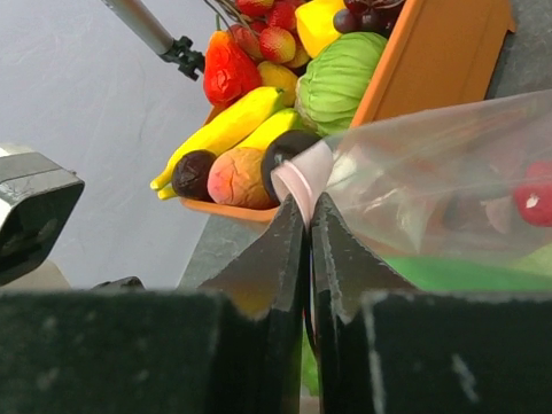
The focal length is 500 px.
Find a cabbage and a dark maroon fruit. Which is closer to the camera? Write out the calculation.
Cabbage: pixel (331, 90), depth ≈ 38.6 cm
Dark maroon fruit: pixel (188, 181), depth ≈ 47.5 cm
Compare the depths: 38.6 < 47.5
Closer to the camera: cabbage
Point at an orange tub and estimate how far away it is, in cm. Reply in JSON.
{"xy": [438, 59], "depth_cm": 42.8}
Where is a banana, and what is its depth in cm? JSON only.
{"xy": [242, 116], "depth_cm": 48.5}
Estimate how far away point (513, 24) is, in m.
0.54
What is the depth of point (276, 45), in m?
0.50
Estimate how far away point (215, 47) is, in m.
0.50
